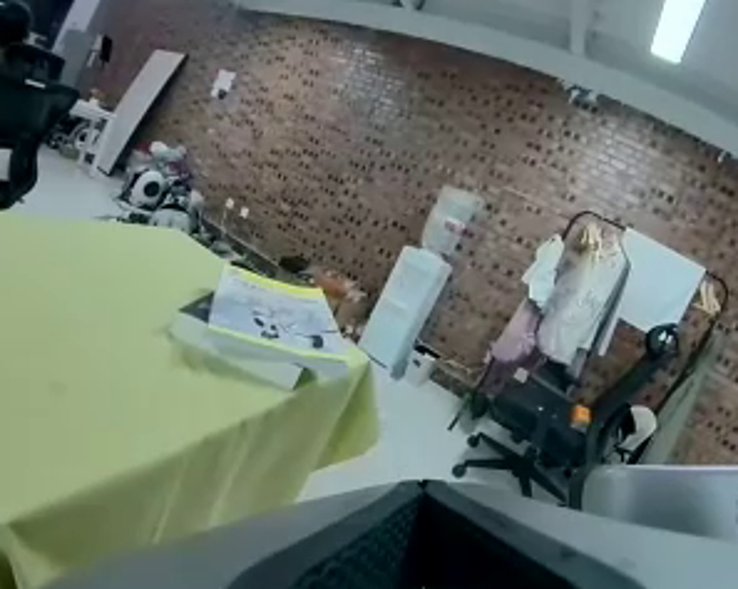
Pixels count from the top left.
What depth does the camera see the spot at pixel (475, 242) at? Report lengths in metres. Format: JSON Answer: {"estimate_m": 2.70}
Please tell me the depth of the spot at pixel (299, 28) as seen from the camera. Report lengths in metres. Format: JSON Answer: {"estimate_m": 3.57}
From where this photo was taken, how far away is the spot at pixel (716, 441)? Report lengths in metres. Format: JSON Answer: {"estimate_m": 1.87}
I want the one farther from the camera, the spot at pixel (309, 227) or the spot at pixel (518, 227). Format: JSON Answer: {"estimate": "spot at pixel (309, 227)"}
